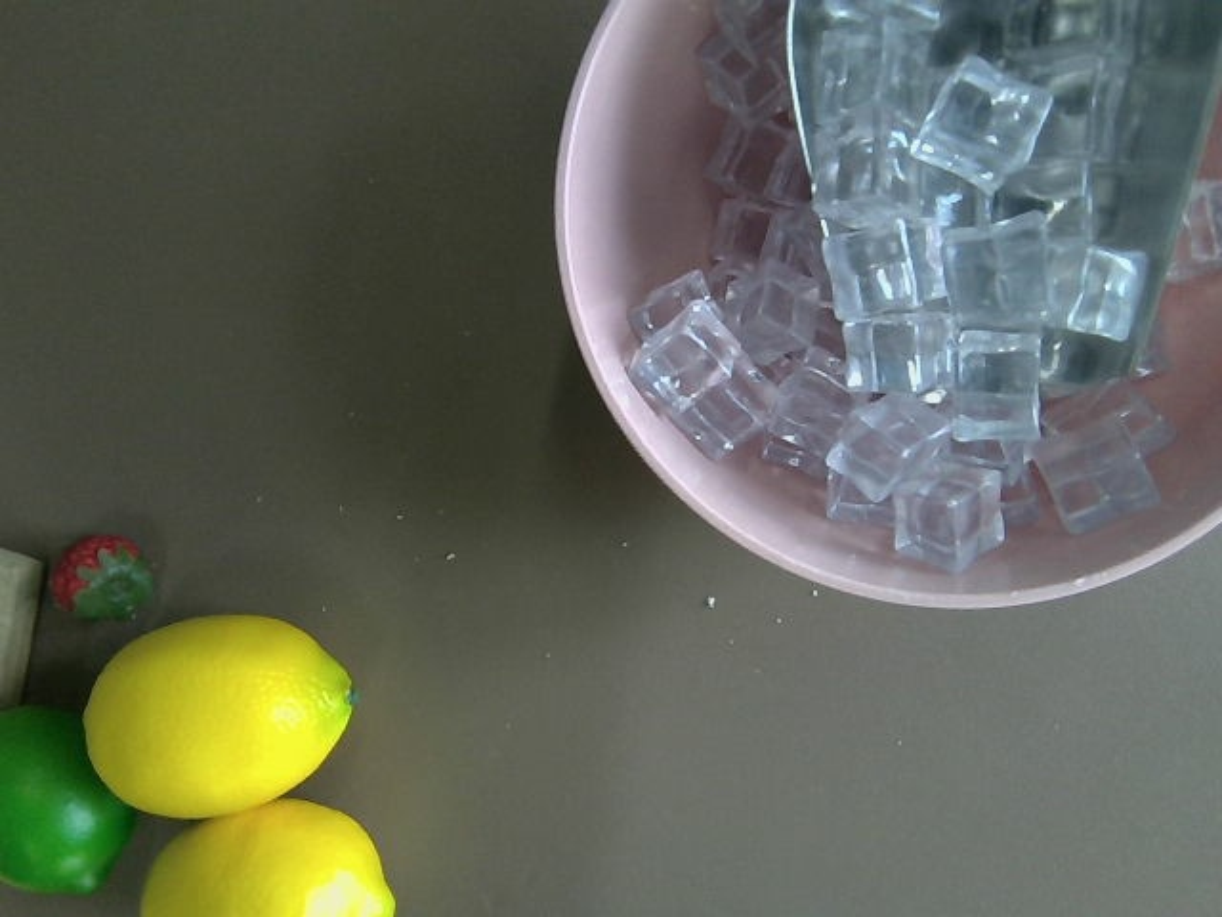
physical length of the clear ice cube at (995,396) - 3cm
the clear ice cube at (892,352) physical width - 3cm
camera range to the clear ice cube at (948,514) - 23cm
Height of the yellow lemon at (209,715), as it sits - 6cm
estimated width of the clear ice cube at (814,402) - 2cm
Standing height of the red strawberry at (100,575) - 3cm
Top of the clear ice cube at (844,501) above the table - 6cm
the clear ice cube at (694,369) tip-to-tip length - 4cm
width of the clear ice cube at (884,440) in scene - 3cm
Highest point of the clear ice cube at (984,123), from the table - 10cm
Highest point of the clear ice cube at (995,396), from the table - 9cm
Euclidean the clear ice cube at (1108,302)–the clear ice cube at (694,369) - 11cm
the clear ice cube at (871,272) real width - 2cm
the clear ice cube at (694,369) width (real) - 3cm
